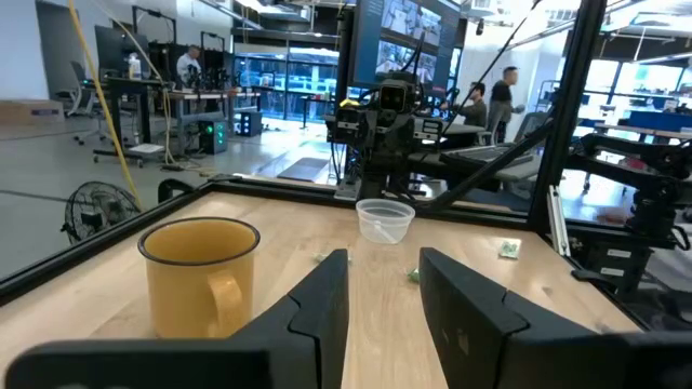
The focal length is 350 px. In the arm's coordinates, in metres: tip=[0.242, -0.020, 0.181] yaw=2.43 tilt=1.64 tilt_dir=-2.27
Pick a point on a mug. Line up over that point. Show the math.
Mug: pixel (198, 249)
Spot straight below the gripper: below the image
Offset right in the image ≈ -0.168 m
Offset up in the image ≈ 0.264 m
Image right, in the arm's axes = (cos(yaw), sin(yaw)) = (cos(2.43), sin(2.43)) = (-0.757, 0.653)
Image up, in the arm's axes = (-sin(yaw), cos(yaw)) = (-0.653, -0.757)
Move = offset right · image right + offset up · image up = -0.168 · (-0.757, 0.653) + 0.264 · (-0.653, -0.757) = (-0.045, -0.310) m
New position = tip + move = (0.242, -0.020) + (-0.045, -0.310) = (0.197, -0.330) m
Length of the move = √((-0.045)² + (-0.310)²) = 0.313 m
Already lined up (within 0.02 m)? 0.313 ≥ 0.02, so no
